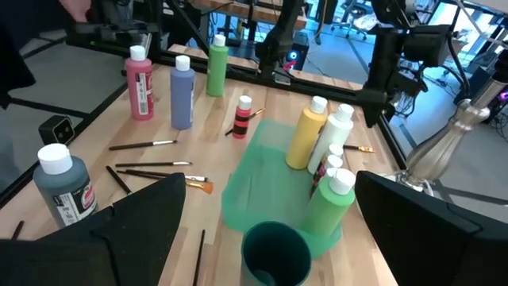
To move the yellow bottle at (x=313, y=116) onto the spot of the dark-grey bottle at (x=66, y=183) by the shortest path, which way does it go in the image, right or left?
Left.
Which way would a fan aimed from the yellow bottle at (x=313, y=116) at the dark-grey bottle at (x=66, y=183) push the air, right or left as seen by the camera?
Left.
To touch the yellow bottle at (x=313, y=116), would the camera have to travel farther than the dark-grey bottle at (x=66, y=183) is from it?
Yes.
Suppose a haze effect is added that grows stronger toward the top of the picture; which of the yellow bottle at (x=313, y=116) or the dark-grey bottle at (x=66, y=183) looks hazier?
The yellow bottle.
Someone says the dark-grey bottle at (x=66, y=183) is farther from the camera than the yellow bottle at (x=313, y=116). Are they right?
No.
